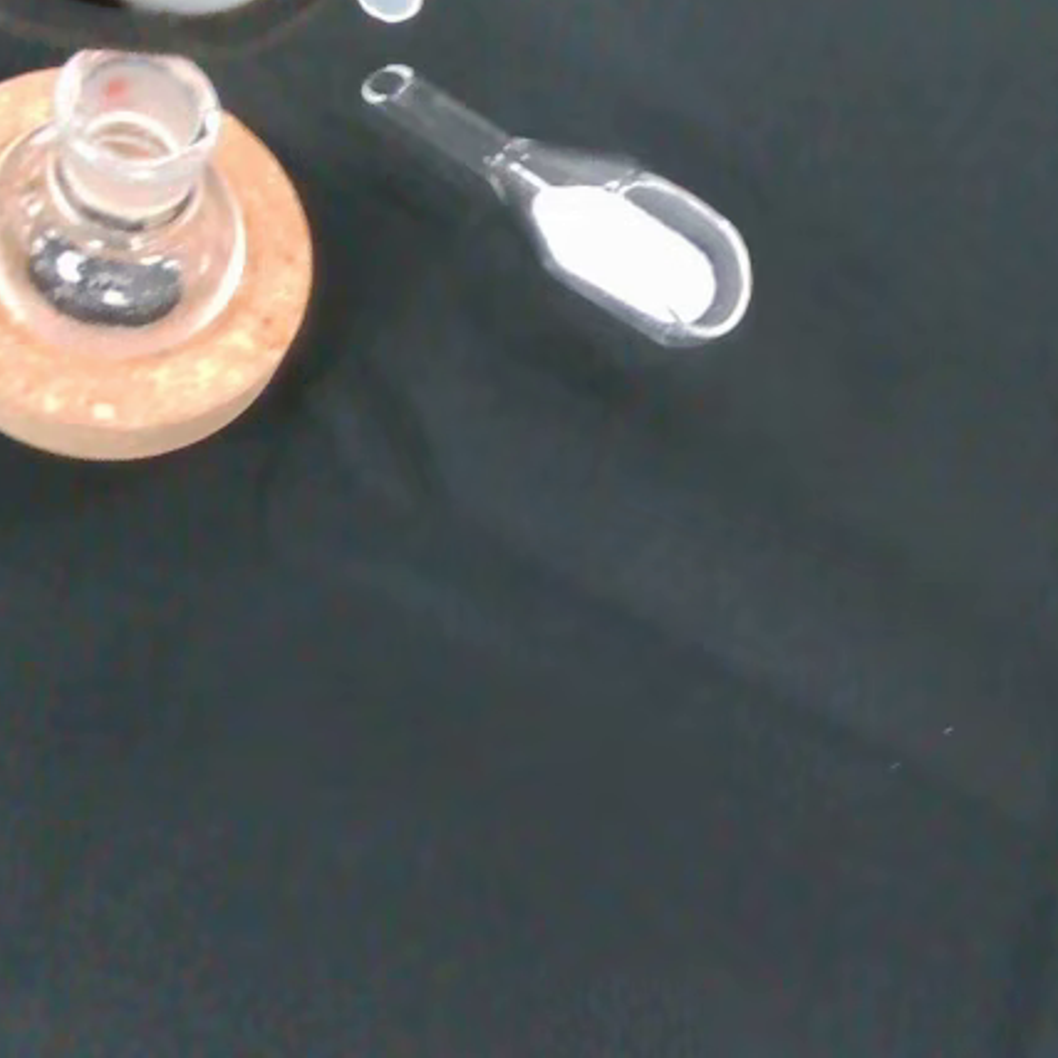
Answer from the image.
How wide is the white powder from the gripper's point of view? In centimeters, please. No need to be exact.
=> 2 cm
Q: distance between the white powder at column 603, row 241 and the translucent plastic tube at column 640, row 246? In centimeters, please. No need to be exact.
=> 1 cm
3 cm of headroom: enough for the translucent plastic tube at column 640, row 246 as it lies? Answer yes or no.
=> yes
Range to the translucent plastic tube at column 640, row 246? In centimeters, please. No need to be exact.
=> 38 cm
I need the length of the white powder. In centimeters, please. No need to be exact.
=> 5 cm
